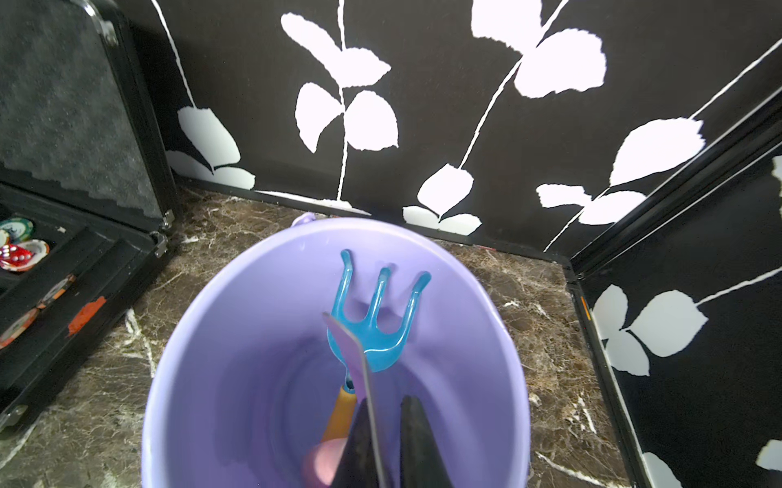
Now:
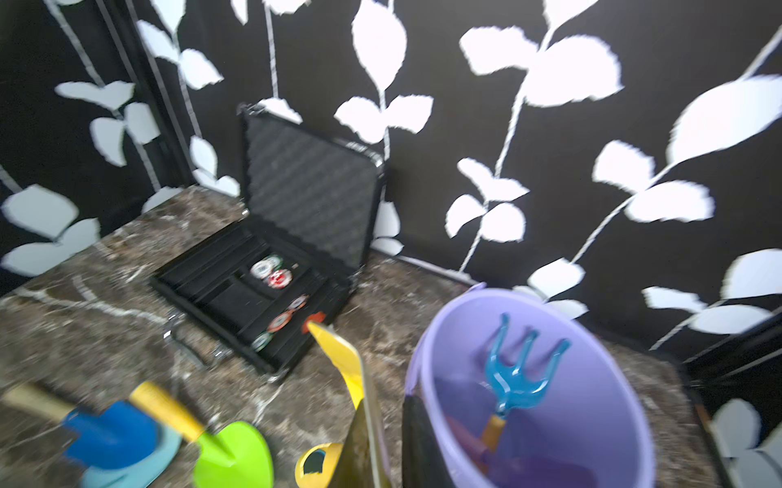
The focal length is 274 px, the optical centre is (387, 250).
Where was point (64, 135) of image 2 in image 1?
out of view
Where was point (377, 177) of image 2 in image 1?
[104, 41]
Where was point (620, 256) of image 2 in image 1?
[511, 150]
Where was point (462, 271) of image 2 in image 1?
[340, 199]
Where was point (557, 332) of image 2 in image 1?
[418, 263]
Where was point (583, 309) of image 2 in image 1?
[476, 222]
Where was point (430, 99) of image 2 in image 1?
out of view
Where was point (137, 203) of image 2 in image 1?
out of view
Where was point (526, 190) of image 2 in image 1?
[386, 67]
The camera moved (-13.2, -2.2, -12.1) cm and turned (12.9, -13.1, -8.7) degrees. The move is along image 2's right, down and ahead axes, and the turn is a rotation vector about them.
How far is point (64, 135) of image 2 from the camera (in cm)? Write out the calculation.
Match in image 1: out of view, so can't triangulate
Depth by eye ≈ 49.1 cm
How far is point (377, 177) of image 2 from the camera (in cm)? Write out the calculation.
Match in image 1: (104, 41)
Lens distortion: small, but non-square pixels can throw off triangulation
Depth by eye ≈ 41.7 cm
